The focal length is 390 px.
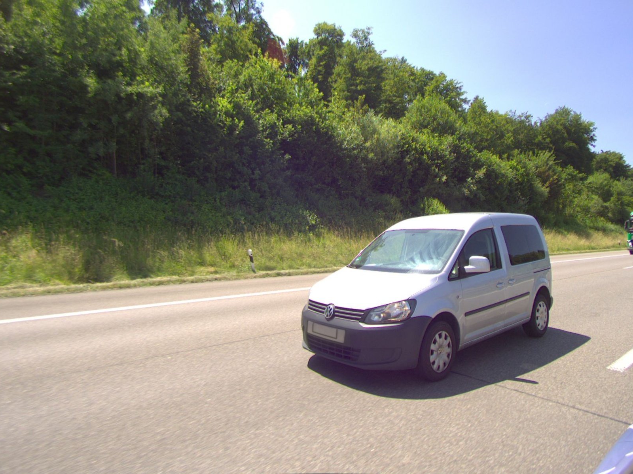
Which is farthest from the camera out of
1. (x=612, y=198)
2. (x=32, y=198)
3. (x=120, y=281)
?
(x=612, y=198)

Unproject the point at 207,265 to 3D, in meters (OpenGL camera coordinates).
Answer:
(-4.43, -1.11, -16.09)

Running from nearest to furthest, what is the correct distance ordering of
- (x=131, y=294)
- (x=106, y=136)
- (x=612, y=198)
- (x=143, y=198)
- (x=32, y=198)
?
(x=131, y=294)
(x=32, y=198)
(x=143, y=198)
(x=106, y=136)
(x=612, y=198)

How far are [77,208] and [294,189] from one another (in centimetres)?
1126

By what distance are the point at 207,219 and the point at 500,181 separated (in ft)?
108

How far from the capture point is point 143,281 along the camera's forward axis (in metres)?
12.1

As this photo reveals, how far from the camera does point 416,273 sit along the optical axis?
4.65 meters

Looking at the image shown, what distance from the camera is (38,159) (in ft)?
55.8

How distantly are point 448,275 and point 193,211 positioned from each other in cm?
1609

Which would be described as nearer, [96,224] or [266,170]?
[96,224]

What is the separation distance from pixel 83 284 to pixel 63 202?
23.4 feet

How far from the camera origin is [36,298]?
31.2ft

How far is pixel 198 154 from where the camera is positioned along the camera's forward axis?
2100cm

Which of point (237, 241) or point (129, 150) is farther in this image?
point (129, 150)

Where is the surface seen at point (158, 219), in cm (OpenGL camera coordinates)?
(-683, 74, -1723)

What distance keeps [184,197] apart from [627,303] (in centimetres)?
1742

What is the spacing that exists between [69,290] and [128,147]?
1078cm

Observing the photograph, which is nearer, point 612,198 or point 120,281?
point 120,281

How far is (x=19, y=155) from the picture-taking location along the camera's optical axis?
1656 centimetres

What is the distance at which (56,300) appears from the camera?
9.18 meters

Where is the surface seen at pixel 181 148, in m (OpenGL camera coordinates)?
(-7.46, 4.73, -21.82)

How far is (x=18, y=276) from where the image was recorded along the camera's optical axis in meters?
11.9

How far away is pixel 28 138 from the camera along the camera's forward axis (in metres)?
19.2
